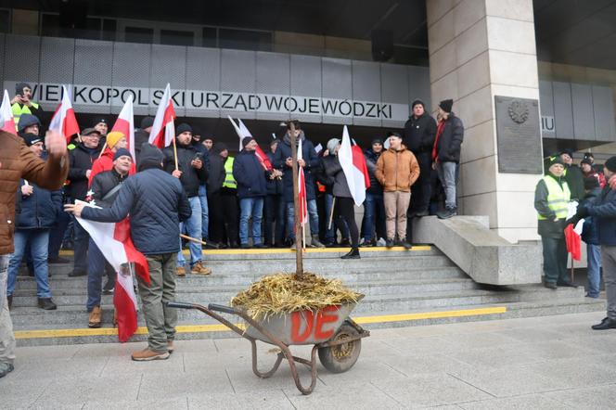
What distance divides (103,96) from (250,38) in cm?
475

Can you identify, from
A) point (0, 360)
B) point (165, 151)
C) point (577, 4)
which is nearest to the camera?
point (0, 360)

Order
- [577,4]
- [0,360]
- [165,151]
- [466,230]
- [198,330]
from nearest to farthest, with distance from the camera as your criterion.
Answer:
[0,360] < [198,330] < [165,151] < [466,230] < [577,4]

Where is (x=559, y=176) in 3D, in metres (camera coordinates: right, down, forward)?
(4.65, -0.52, 8.73)

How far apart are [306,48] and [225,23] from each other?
9.33 feet

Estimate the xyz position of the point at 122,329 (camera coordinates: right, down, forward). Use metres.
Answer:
(-2.13, 1.44, 5.45)

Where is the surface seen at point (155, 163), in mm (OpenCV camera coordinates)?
(-1661, -449, 5148)

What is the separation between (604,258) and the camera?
249 inches

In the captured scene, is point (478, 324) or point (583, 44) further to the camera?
point (583, 44)

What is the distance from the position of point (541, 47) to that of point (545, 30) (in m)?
1.25

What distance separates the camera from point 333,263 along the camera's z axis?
796 cm

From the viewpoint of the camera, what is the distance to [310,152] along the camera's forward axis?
930cm

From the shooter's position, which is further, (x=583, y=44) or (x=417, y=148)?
(x=583, y=44)

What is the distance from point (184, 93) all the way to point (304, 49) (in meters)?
3.77

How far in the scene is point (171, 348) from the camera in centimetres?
503

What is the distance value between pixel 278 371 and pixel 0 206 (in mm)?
2812

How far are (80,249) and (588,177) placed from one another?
33.0 feet

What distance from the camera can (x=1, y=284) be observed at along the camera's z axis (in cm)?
408

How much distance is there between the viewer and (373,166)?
9.45m

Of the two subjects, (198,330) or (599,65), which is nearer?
(198,330)

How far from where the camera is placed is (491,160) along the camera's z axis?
9.74 metres

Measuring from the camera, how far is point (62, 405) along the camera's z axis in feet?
11.4

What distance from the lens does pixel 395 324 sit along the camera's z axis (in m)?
6.38
